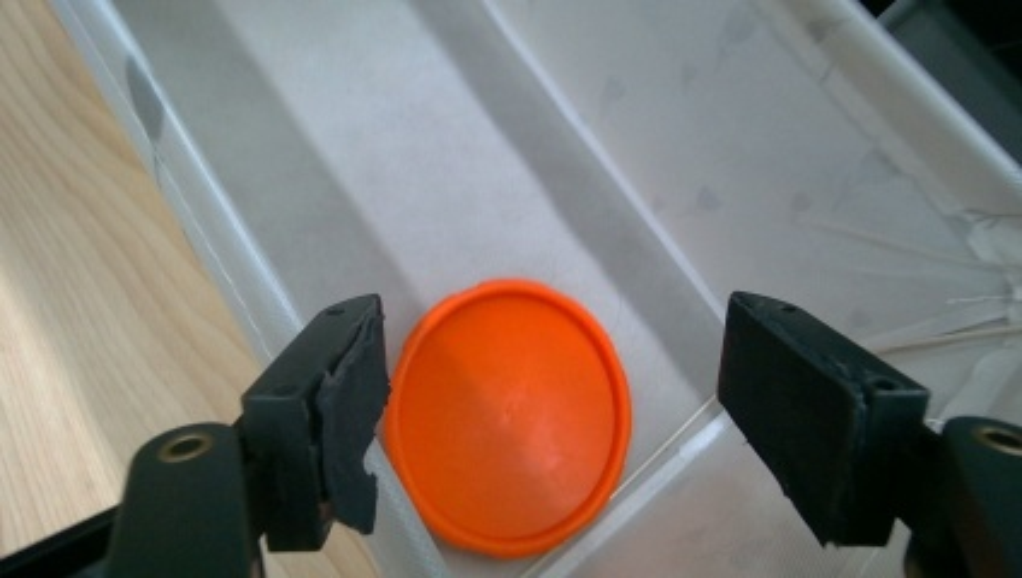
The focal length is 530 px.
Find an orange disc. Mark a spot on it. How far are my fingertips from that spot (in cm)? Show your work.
Where the fingertips would meet: at (551, 319), depth ≈ 11.2 cm
Orange disc: at (507, 417), depth ≈ 29.5 cm
Forward = object depth - fingertip depth = 29.5 - 11.2 = 18.3 cm
Right of the fingertips ≈ -1.0 cm
Down from the fingertips ≈ 6.6 cm
Straight-line distance = √(forward² + right² + down²) = √(18.3² + (-1.0)² + 6.6²) = 19.5 cm
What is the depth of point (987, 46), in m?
1.20
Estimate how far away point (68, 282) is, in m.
0.28
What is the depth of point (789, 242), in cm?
31.6
